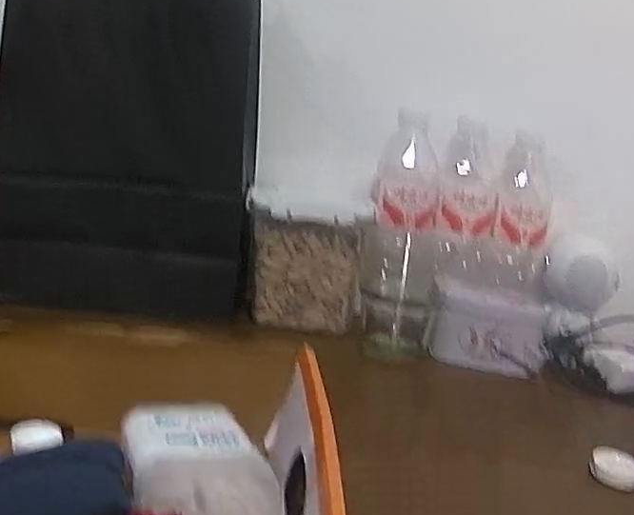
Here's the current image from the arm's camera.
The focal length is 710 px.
Q: Report the depth value at the brown table at <485, 453>.
A: Approximately 46.9 centimeters
Q: Along the viewing direction, how far away is the point at <214, 214>?
A: Approximately 65.1 centimeters
Q: If I drew a straight line from the point at <247, 259> to the brown table at <485, 453>, how long would it be?
A: Approximately 30.6 centimeters
Q: How far away from the viewer does the point at <247, 259> sit?
A: Approximately 67.5 centimeters
Q: What is the distance between the camera and the point at <77, 359>?
A: Approximately 39.5 centimeters
Q: So how far away from us is the point at <128, 145> in this picture?
A: Approximately 64.5 centimeters
